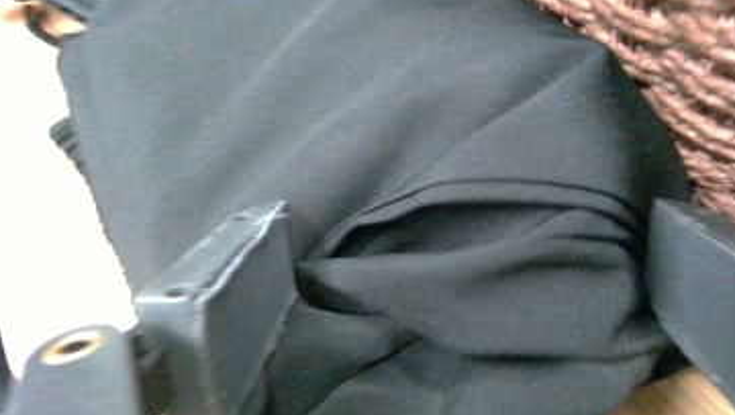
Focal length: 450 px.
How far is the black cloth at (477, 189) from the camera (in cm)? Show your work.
Actual size ≈ 15.0 cm
Edge pixels: (93, 186), (687, 192)
Size in pixels = √((687 − 93)² + (192 − 186)²) = 594 px
Depth = focal length × actual size / size in pixels = 450 × 15.0 / 594 = 11.4 cm
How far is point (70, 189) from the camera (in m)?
0.184
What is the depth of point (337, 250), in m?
0.092
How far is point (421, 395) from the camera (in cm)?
8.4
